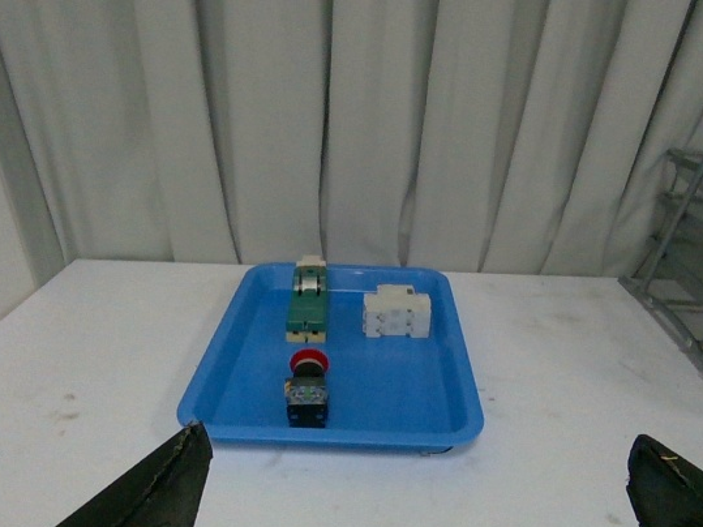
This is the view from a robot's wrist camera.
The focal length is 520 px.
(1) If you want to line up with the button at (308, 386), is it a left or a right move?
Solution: Looks like left.
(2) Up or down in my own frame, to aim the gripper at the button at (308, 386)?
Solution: You'd move down.
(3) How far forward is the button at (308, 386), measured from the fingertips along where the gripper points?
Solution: Something like 299 mm.
